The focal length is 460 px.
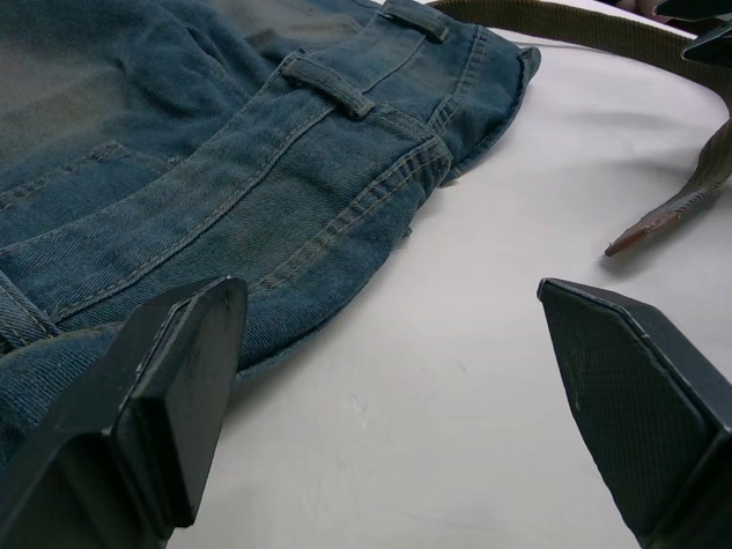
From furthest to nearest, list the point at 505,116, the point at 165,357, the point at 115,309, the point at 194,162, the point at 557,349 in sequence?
1. the point at 505,116
2. the point at 194,162
3. the point at 115,309
4. the point at 557,349
5. the point at 165,357

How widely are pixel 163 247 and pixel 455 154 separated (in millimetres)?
166

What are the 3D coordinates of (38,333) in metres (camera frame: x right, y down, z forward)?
(-0.096, 0.017, 0.133)

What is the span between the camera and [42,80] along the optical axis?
0.26 metres

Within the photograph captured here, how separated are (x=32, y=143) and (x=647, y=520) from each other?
27.3 centimetres

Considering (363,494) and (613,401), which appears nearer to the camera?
(613,401)

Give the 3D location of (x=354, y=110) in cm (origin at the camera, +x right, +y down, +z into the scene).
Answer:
(-0.6, -8.0, 22.3)

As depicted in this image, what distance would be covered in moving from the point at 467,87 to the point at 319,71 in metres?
0.11

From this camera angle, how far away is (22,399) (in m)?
0.11

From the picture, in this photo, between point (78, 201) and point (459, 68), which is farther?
point (459, 68)

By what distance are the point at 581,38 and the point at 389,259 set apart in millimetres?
288

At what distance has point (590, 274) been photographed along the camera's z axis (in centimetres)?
22.7

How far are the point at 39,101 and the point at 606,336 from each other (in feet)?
0.96

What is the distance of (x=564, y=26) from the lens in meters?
0.37

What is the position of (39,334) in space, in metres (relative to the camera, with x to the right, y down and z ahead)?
(-0.096, 0.018, 0.133)

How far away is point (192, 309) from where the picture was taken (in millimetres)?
73

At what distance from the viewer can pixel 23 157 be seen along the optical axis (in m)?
0.21

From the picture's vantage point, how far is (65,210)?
0.603 feet

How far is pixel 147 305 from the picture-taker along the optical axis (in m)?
0.07

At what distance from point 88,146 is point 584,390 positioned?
236 millimetres

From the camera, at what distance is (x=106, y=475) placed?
56 millimetres

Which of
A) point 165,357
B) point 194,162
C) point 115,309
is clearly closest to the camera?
point 165,357
